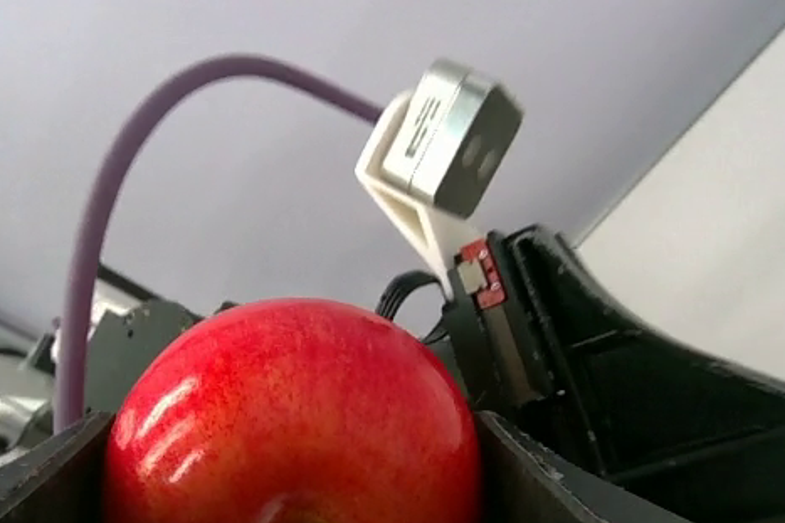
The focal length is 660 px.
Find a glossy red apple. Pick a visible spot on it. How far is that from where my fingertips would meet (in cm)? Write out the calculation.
Where the fingertips would meet: at (296, 424), depth: about 14.9 cm
Glossy red apple: at (291, 473), depth: about 11.0 cm
Ahead = object depth - fingertip depth = 11.0 - 14.9 = -3.9 cm
Right of the fingertips: about 0.0 cm
Down from the fingertips: about 0.3 cm
Distance = sqrt(ahead^2 + right^2 + down^2) = sqrt((-3.9)^2 + 0.0^2 + 0.3^2) = 3.9 cm
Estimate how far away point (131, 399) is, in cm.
12.4
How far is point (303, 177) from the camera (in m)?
0.631
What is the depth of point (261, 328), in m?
0.122
